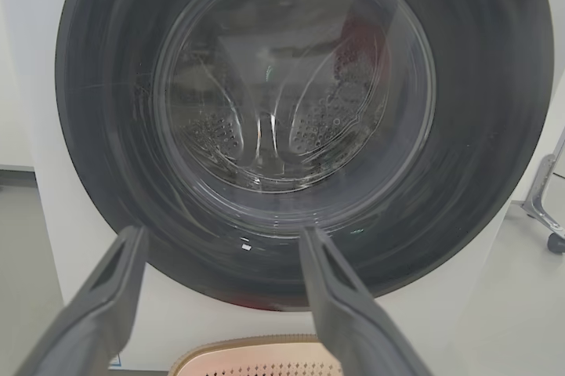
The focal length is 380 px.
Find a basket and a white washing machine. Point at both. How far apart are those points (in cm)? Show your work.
Basket: pixel (287, 364), depth ≈ 52.9 cm
White washing machine: pixel (287, 73), depth ≈ 42.7 cm
Gap in the image plane ≈ 37.4 cm
Depth gap = 52.9 − 42.7 = 10.2 cm
Distance = √(gap in the image plane² + depth gap²) = √(37.4² + 10.2²) = 38.8 cm
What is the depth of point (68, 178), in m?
0.445
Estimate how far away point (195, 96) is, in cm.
43.8
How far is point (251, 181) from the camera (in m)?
0.483
